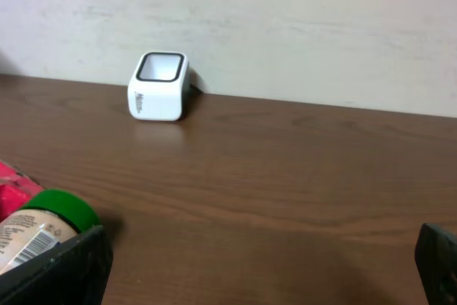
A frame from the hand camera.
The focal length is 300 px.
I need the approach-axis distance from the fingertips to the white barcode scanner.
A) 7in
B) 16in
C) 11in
B)
